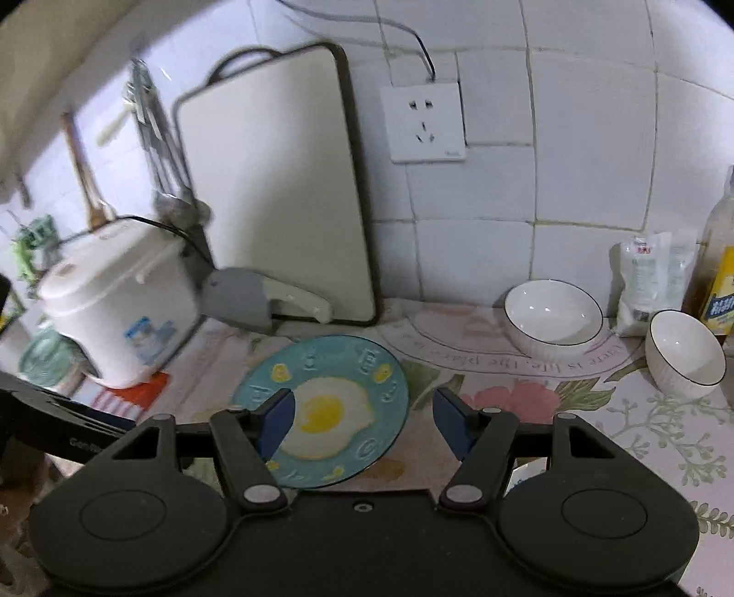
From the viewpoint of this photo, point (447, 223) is 408 millimeters away.
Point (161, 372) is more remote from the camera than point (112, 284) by 98 millimeters.
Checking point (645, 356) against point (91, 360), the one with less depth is point (645, 356).
